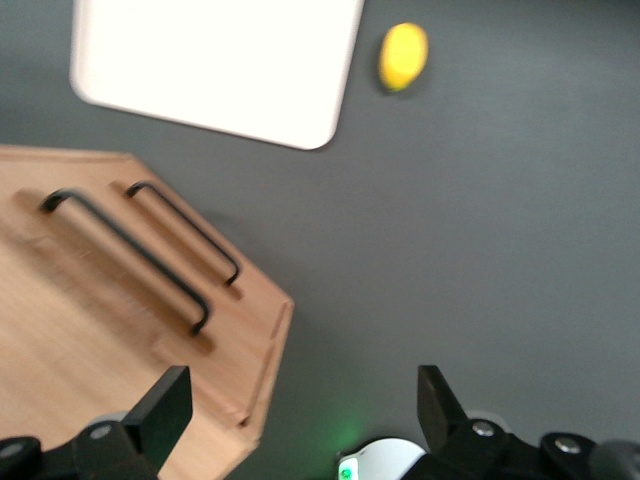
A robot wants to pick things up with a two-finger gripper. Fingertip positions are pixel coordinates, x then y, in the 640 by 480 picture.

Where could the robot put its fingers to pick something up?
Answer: [[375, 57], [426, 60]]

